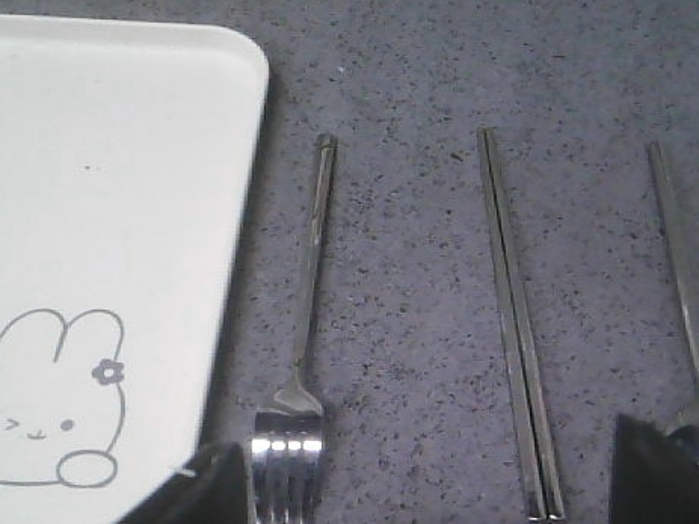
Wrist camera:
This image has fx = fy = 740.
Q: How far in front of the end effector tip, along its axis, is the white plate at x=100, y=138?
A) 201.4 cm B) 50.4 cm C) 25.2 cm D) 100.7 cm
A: C) 25.2 cm
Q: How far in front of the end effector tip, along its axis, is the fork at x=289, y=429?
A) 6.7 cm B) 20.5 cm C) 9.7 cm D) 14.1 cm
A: D) 14.1 cm
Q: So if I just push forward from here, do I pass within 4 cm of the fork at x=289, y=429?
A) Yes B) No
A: B) No
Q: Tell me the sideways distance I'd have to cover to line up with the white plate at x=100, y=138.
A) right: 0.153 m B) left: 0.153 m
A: B) left: 0.153 m
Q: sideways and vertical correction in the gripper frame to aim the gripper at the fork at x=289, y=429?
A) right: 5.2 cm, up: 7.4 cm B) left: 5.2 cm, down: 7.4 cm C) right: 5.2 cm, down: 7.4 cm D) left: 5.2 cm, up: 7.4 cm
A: B) left: 5.2 cm, down: 7.4 cm
